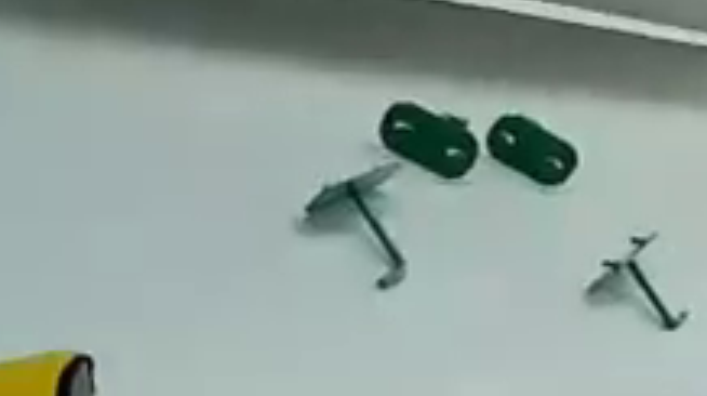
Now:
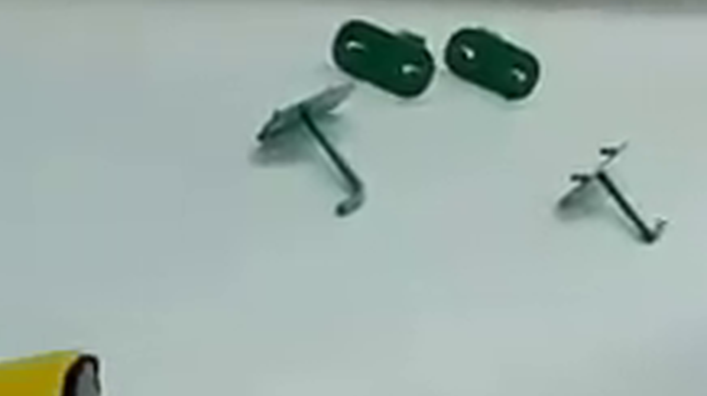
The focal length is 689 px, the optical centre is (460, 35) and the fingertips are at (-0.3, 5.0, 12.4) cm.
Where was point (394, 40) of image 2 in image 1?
[439, 123]
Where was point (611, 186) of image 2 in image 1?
[639, 275]
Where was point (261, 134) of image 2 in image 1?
[308, 206]
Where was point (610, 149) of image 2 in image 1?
[640, 238]
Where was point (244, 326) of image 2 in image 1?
[279, 388]
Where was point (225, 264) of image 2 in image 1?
[264, 328]
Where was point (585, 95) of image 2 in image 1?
[618, 185]
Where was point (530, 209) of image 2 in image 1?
[561, 293]
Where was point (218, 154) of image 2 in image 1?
[261, 221]
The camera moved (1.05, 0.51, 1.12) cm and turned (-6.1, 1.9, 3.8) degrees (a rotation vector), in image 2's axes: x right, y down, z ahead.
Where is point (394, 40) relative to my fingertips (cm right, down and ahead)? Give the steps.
Match in image 1: (439, 123)
Lens distortion: small
Without the rotation = (439, 123) rotated by (6.1, -1.9, -3.8) degrees = (420, 51)
Parallax in x = 420 - 394 = 26 px
Pixels from centre = 420 - 460 = -40 px
Depth = (focal length * move right - pixels from centre * move ahead) / parallax = (689 * 1.05 - (-40) * 1.12) / 26 = (723.45 - (-44.8)) / 26 = 768.25 / 26 = 29.5 cm
Right of the camera = (x - centre x) * depth / focal length = (394 - 460) * 29.5 / 689 = -2.8 cm
Down from the camera = (y - centre y) * depth / focal length = (40 - 35) * 29.5 / 689 = 0.2 cm
Offset = (right, down, depth) - fingertips = (-2.8, 0.2, 29.5) - (-0.3, 5.0, 12.4) = (-2.5, -4.8, 17.1) cm
Is that point where the fingertips would close? no
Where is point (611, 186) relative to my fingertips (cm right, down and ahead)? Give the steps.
Match in image 1: (639, 275)
Lens distortion: too large to triangulate
Depth ~ 28.2 cm
Right of the camera ~ 6.4 cm
Down from the camera ~ 6.4 cm
Offset = (right, down, depth) - fingertips = (6.4, 6.4, 28.2) - (-0.3, 5.0, 12.4) = (6.7, 1.4, 15.8) cm
Is that point where the fingertips would close? no
